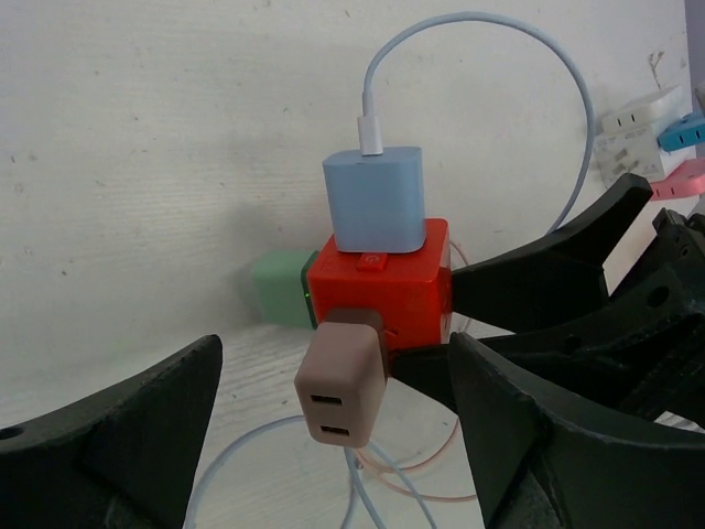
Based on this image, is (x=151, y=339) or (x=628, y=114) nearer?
(x=151, y=339)

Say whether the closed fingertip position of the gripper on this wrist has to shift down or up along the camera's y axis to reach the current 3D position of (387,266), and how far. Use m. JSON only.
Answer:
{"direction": "up", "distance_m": 0.025}

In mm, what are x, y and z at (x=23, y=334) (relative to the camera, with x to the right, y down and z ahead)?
(-164, 32, 207)

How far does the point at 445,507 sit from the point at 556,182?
312 mm

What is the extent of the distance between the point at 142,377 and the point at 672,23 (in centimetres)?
71.2

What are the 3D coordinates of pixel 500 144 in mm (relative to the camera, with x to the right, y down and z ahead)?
(125, -109, 378)

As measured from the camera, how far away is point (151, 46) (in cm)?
23.6

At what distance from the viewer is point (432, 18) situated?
335 mm

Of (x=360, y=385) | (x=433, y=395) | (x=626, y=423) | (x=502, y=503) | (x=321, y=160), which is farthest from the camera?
(x=321, y=160)

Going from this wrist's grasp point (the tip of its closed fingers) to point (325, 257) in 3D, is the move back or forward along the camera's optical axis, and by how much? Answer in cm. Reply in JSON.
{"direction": "forward", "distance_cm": 5.2}

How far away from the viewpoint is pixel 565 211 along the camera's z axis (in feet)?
1.305

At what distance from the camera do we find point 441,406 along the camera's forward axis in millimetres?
341

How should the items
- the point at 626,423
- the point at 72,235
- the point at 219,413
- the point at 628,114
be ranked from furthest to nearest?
the point at 628,114 → the point at 219,413 → the point at 72,235 → the point at 626,423

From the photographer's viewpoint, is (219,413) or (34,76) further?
(219,413)

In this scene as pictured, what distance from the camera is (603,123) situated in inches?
16.81

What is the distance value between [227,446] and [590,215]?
9.42 inches

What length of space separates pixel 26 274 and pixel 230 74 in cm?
15.6

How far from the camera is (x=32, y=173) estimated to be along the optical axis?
0.209 meters

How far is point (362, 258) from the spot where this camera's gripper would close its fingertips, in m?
0.053

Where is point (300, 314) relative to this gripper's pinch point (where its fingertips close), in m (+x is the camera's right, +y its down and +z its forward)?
(-0.024, 0.001, 0.084)

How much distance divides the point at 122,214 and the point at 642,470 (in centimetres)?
24.6

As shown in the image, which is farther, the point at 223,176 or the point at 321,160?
the point at 321,160

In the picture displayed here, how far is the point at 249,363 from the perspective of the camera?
26.4 centimetres

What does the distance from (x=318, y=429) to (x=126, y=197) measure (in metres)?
0.161

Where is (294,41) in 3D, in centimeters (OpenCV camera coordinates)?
(-4.3, -14.9, 28.0)

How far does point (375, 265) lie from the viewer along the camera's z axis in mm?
186

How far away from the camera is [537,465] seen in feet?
0.258
